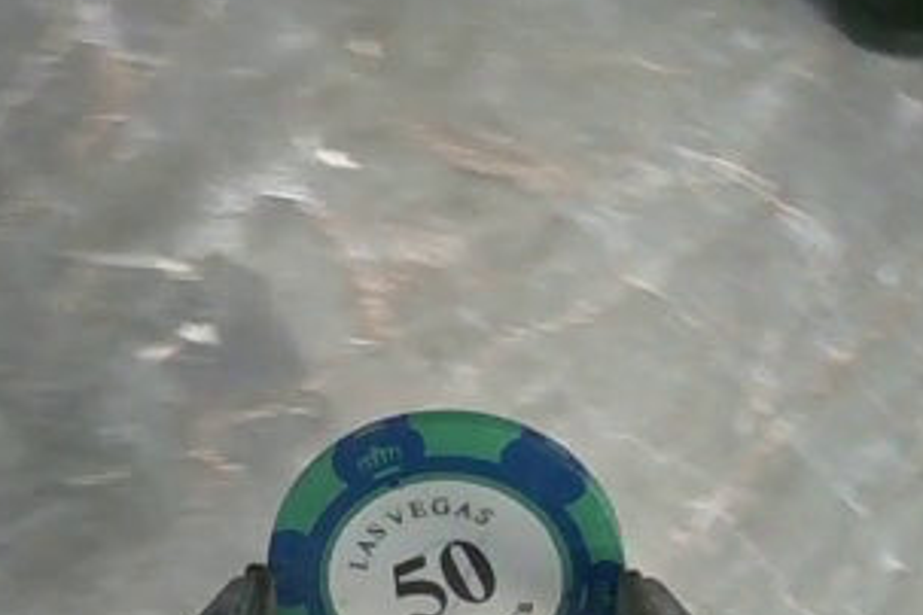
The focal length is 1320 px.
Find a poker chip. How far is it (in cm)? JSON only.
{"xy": [443, 546], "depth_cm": 14.4}
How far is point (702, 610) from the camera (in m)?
0.23
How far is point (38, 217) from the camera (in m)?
0.17
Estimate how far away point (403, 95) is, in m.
0.19
